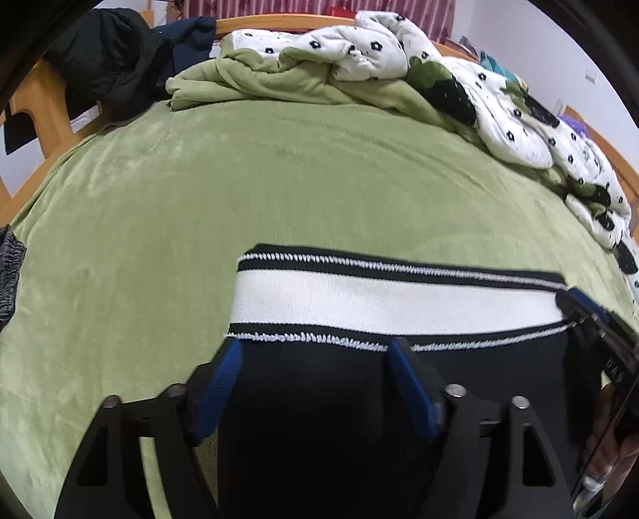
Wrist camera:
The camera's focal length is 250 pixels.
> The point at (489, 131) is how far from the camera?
Its depth is about 38.2 centimeters.
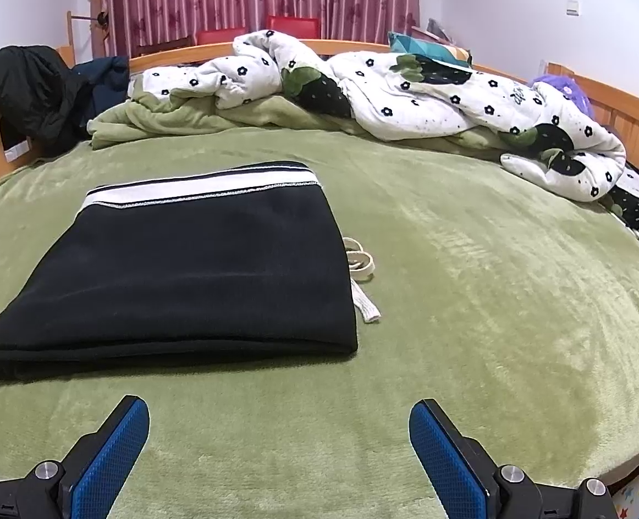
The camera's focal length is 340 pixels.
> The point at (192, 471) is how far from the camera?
Its depth is about 15.8 centimeters.
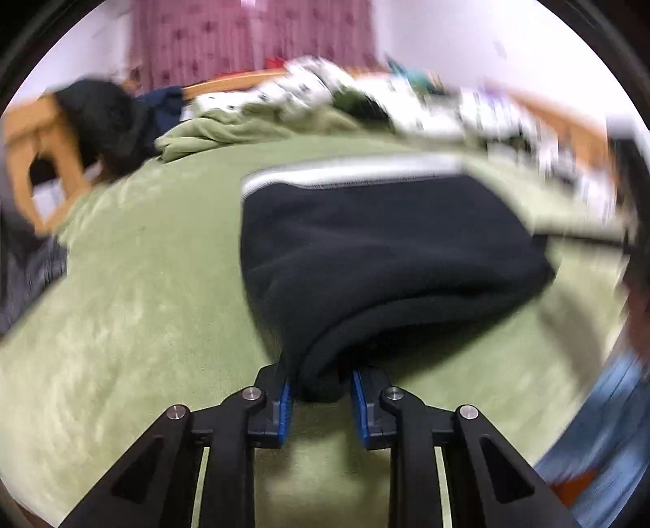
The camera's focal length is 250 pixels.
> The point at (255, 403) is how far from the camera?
Its depth is about 7.2 centimeters.
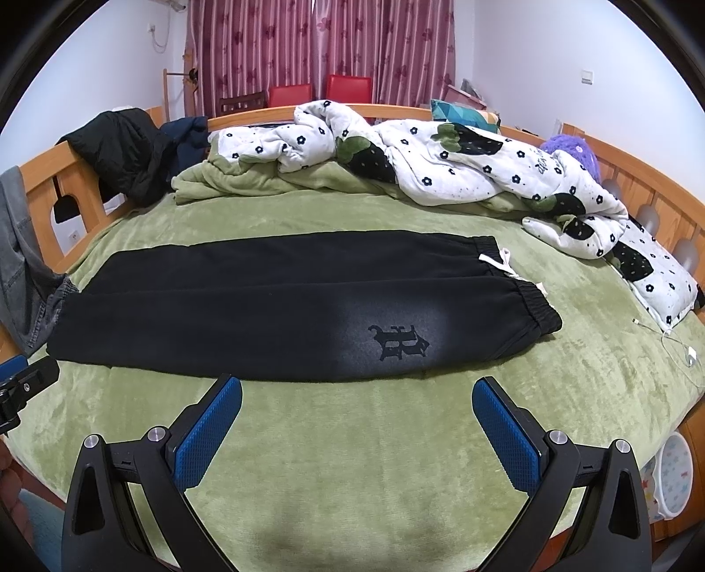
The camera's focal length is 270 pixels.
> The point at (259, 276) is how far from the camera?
Its depth is about 44.3 centimeters.
